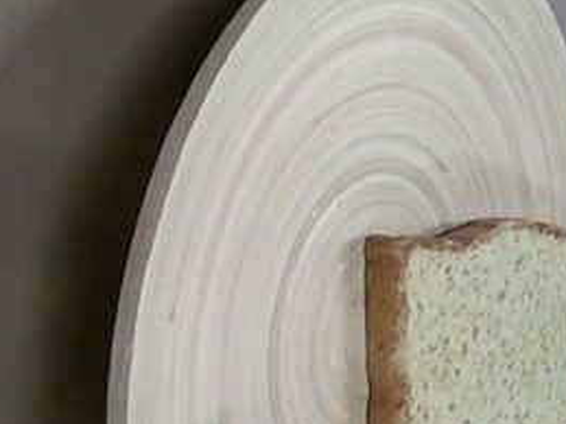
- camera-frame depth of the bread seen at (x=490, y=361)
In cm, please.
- 35.2 cm, roughly.
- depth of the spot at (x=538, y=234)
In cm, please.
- 37.1 cm, roughly.
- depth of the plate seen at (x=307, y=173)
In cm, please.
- 27.9 cm, roughly.
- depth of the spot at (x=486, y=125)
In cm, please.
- 36.2 cm, roughly.
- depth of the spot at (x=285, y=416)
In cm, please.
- 28.3 cm, roughly.
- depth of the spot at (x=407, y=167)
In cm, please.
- 33.1 cm, roughly.
